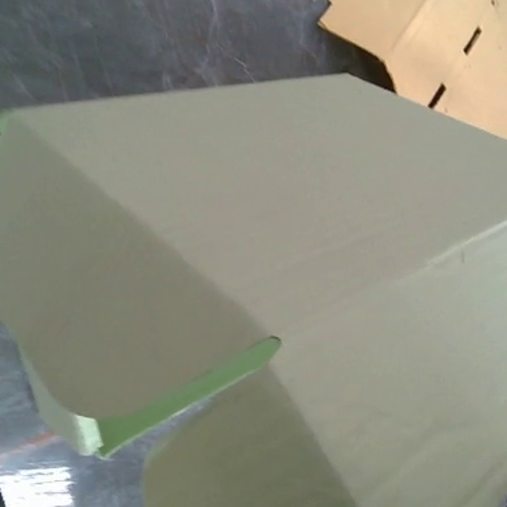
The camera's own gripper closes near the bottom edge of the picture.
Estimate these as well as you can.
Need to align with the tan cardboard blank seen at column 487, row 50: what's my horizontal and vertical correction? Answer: right: 5.4in / up: 2.8in
